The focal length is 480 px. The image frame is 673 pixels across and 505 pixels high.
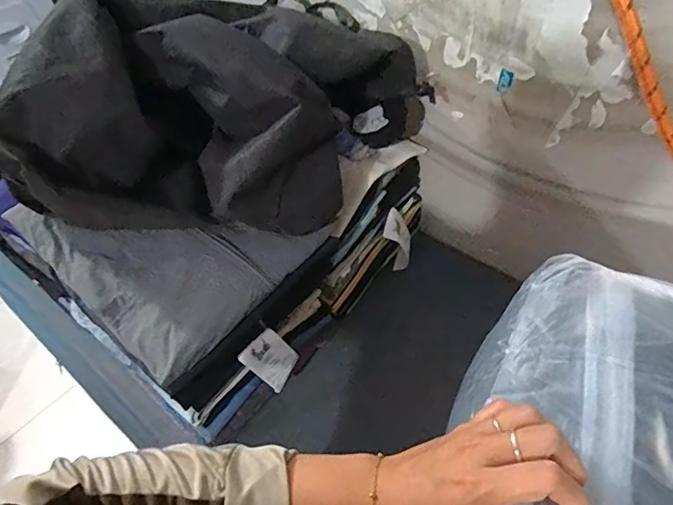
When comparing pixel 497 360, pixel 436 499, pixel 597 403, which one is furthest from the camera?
pixel 497 360

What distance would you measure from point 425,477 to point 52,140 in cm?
49.5

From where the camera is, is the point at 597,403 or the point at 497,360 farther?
the point at 497,360

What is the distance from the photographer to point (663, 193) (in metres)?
0.599

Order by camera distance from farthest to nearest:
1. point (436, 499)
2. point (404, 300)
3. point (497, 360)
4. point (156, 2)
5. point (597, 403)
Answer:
point (404, 300) → point (156, 2) → point (497, 360) → point (597, 403) → point (436, 499)

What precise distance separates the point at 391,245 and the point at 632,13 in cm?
50.4

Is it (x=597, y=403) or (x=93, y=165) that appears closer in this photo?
(x=597, y=403)

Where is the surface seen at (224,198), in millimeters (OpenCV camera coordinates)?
(-125, -61, 539)

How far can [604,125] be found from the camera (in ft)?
1.963

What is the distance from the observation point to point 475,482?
0.268m

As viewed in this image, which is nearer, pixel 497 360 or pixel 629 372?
pixel 629 372

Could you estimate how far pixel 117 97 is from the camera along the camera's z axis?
20.80 inches

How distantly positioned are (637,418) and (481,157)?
0.522 meters

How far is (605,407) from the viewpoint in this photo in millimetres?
321

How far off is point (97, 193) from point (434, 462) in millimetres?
469

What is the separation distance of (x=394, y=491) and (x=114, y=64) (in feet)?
1.659

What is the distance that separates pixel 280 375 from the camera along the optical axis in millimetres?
683

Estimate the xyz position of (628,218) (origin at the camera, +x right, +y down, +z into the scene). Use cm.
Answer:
(39.3, -4.6, 65.5)

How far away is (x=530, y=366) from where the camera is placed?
35.4 centimetres

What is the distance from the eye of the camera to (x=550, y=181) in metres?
0.710

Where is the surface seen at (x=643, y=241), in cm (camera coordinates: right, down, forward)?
(41.5, -1.5, 65.7)

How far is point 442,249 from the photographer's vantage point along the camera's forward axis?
2.975ft

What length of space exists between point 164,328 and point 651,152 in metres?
0.613
